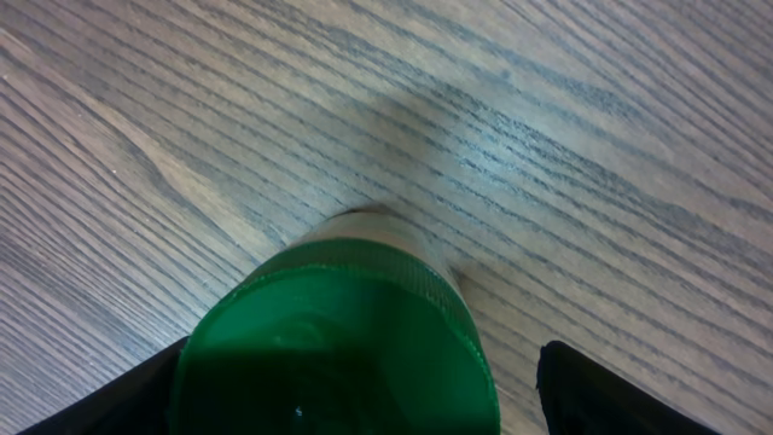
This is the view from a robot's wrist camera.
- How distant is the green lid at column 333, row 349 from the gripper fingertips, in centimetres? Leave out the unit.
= 2.9
